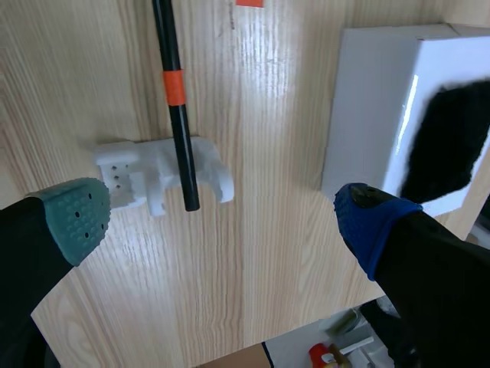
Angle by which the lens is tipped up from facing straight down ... 37°
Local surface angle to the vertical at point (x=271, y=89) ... 90°
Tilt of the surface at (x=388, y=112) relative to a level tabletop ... 90°
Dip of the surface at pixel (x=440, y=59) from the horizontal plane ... 1°
